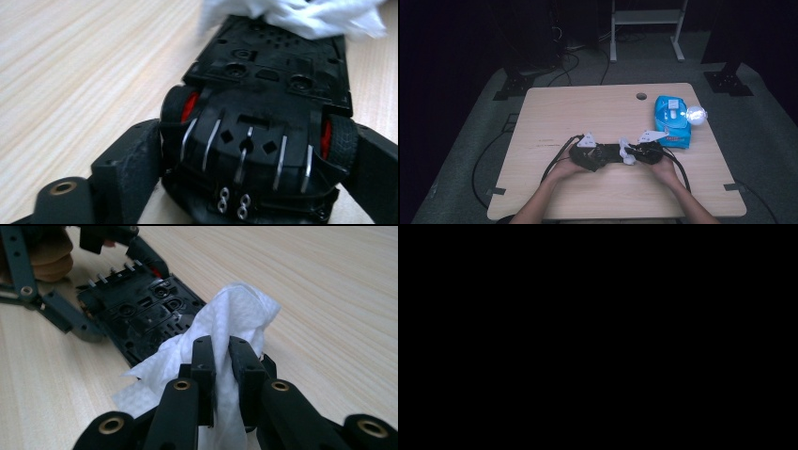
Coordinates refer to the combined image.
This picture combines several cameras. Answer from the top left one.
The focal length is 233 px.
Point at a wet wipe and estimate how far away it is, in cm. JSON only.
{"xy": [299, 10], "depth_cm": 11.7}
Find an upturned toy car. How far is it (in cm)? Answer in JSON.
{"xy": [255, 149], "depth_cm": 6.8}
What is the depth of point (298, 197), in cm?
6.8
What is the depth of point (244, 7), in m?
0.113
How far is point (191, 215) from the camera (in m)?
0.077
